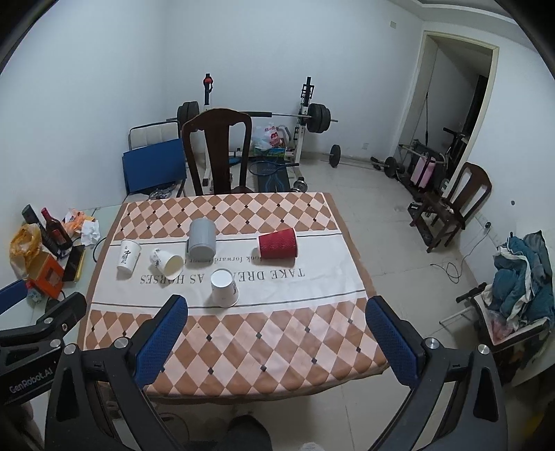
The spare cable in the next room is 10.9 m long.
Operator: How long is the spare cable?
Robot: 10.9 m
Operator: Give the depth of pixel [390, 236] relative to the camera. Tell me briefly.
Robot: About 178.0 centimetres from the camera.
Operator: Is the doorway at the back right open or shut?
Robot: Open
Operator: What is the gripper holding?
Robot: The gripper isn't holding anything.
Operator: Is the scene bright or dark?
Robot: Bright
